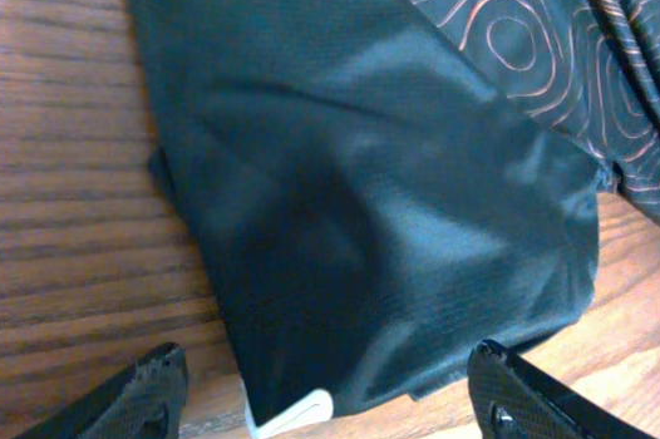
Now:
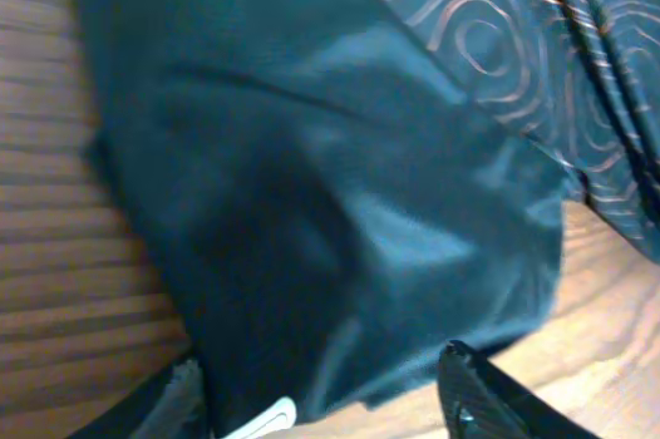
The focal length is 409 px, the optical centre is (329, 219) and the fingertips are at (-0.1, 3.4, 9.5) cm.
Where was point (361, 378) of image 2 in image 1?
[408, 370]
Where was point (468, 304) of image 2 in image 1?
[503, 299]
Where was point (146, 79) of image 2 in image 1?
[196, 93]
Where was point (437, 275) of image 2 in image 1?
[470, 272]
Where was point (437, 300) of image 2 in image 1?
[471, 296]
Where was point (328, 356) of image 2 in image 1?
[365, 352]
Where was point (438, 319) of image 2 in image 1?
[474, 315]
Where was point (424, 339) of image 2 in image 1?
[463, 334]
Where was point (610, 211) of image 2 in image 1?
[645, 200]
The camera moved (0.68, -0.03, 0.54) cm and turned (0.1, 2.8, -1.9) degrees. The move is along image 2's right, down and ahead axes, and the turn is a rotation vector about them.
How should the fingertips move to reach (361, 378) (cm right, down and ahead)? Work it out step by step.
Same point in image 1: (408, 370)
Lens distortion: small
Corrected for the turn = (408, 370) rotated by (-0.1, -2.8, 1.9) degrees = (382, 372)
Shift in x = 382 − 361 = 21 px
Pixels from centre = 382 − 329 = 53 px
Depth = (focal length × move right − pixels from centre × move ahead) ÷ shift = (409 × 0.68 − 53 × 0.54) ÷ 21 = (278.12 − 28.62) ÷ 21 = 249.5 ÷ 21 = 11.9 cm
Right of the camera = (x − centre x) × depth ÷ focal length = (361 − 329) × 11.9 ÷ 409 = 0.9 cm
Down from the camera = (y − centre y) × depth ÷ focal length = (378 − 219) × 11.9 ÷ 409 = 4.6 cm
From the fingertips = (right, down, depth) − fingertips = (0.9, 4.6, 11.9) − (-0.1, 3.4, 9.5) = (1.0, 1.2, 2.4) cm
Between the fingers? no
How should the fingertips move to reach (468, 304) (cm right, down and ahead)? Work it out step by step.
Same point in image 1: (503, 299)
Lens distortion: small
Corrected for the turn = (503, 299) rotated by (-0.1, -2.8, 1.9) degrees = (477, 304)
Shift in x = 477 − 468 = 9 px, too small to triangulate
Depth ≈ 14.3 cm
Right of the camera = (x − centre x) × depth ÷ focal length = (468 − 329) × 14.3 ÷ 409 = 4.9 cm
Down from the camera = (y − centre y) × depth ÷ focal length = (304 − 219) × 14.3 ÷ 409 = 3.0 cm
From the fingertips = (right, down, depth) − fingertips = (4.9, 3.0, 14.3) − (-0.1, 3.4, 9.5) = (5.0, -0.4, 4.8) cm
Between the fingers? no
